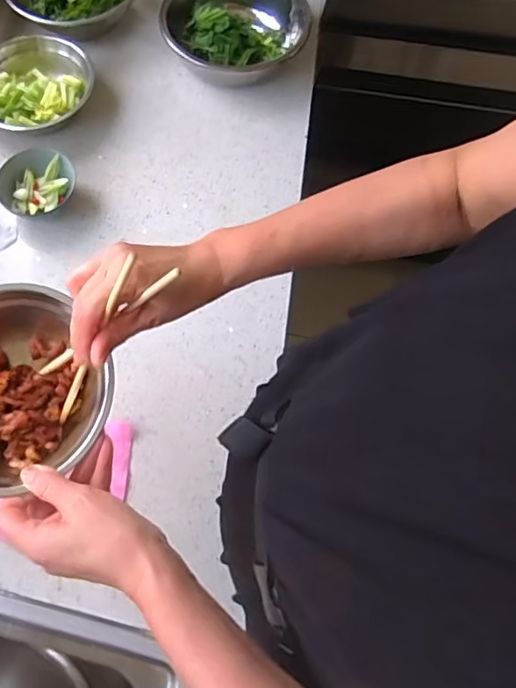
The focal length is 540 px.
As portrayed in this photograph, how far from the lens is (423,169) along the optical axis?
440 mm

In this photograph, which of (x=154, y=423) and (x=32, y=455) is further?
(x=154, y=423)

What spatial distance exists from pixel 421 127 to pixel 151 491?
93.1 centimetres

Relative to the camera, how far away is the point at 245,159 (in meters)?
0.82

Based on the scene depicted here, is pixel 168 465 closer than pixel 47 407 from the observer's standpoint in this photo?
No

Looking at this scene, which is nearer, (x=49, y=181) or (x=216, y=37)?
(x=49, y=181)

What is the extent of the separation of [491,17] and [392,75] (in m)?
0.19

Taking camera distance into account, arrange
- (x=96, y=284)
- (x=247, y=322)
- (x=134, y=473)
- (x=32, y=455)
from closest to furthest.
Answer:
(x=96, y=284) → (x=32, y=455) → (x=134, y=473) → (x=247, y=322)

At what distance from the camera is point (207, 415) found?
0.68m

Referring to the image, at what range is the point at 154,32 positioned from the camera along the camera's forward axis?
2.761 ft

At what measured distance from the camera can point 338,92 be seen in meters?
1.09

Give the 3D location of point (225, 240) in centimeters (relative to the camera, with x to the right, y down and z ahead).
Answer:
(-2.7, -8.2, 41.2)

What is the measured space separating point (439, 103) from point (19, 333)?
99.2 centimetres

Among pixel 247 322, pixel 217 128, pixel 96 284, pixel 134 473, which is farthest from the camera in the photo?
pixel 217 128

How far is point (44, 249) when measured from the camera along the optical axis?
2.289 ft

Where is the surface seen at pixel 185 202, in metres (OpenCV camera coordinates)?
(-0.109, -0.213, 0.774)

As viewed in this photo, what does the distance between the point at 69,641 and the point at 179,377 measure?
29.2cm

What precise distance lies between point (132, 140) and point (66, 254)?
0.23 meters

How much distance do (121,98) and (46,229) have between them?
0.935 feet

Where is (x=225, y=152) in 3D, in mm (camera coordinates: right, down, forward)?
(-51, -305, 818)

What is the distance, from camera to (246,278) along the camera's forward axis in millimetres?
419

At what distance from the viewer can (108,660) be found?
23.86 inches

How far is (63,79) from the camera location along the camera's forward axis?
0.76 m
